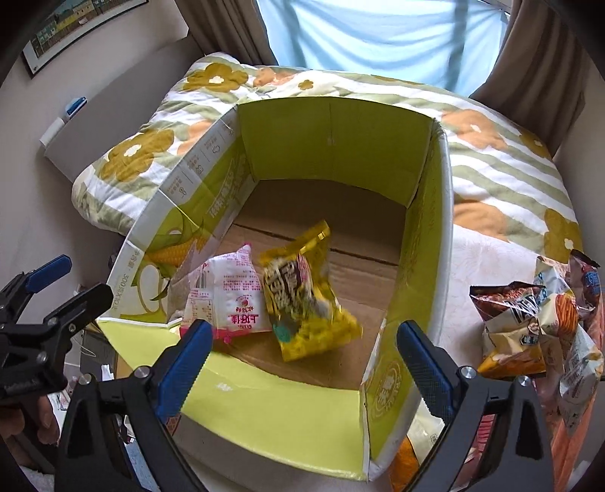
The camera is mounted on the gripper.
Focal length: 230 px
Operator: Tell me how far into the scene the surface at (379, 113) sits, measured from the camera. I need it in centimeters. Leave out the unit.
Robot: 20.8
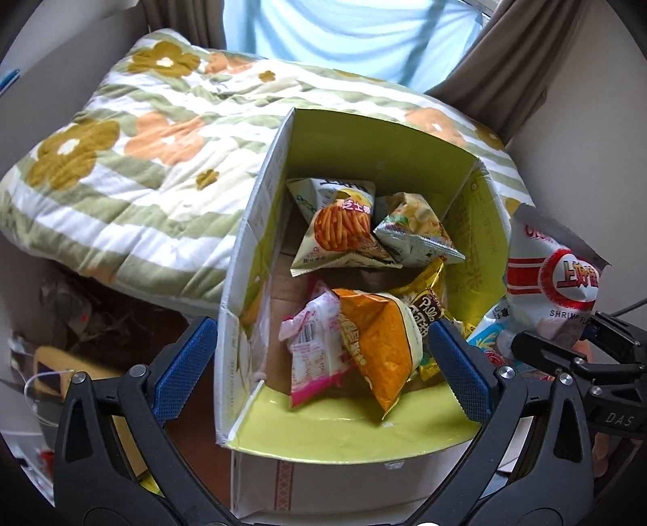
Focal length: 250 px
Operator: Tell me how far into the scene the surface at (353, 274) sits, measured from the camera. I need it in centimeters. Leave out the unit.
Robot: 28.3
